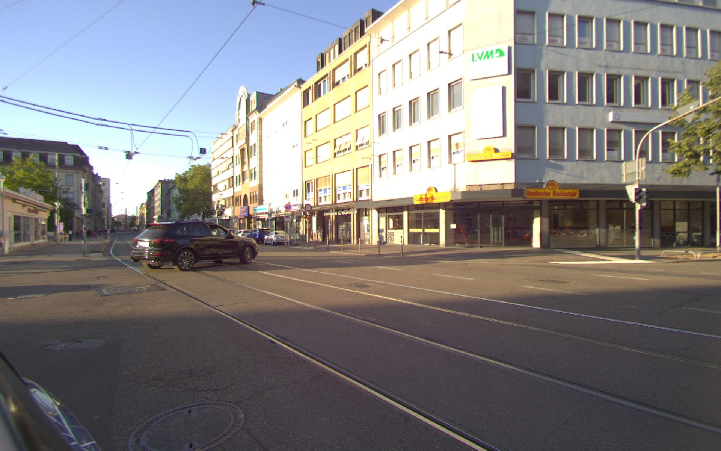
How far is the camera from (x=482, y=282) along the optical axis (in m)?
9.98

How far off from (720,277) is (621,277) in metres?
2.51

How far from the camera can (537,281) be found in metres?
10.2

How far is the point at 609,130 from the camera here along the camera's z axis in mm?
21468

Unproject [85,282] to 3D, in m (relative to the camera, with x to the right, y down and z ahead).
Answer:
(-7.99, 1.67, 11.12)

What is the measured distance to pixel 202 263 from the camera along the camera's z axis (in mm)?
13534

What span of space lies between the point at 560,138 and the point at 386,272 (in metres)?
14.9

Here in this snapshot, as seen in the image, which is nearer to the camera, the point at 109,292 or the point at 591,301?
the point at 591,301

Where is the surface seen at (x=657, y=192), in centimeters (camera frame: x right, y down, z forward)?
(1599, -162, 1981)

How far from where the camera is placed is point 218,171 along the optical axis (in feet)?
235

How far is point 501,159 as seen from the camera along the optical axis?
2035 centimetres

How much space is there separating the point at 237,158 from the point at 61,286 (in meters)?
53.0

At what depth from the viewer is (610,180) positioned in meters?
21.2

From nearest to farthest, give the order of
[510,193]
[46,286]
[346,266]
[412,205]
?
1. [46,286]
2. [346,266]
3. [510,193]
4. [412,205]

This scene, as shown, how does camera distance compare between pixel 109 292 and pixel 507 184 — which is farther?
pixel 507 184

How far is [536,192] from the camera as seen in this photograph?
734 inches

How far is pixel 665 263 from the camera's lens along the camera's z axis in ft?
51.1

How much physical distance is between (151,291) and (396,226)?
20.3 metres

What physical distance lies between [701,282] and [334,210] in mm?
26206

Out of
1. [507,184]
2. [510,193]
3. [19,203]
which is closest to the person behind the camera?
[510,193]

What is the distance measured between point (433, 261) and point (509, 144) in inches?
323

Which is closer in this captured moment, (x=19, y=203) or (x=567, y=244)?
(x=567, y=244)

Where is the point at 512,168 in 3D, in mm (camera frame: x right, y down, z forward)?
(8504, -2903, 20219)
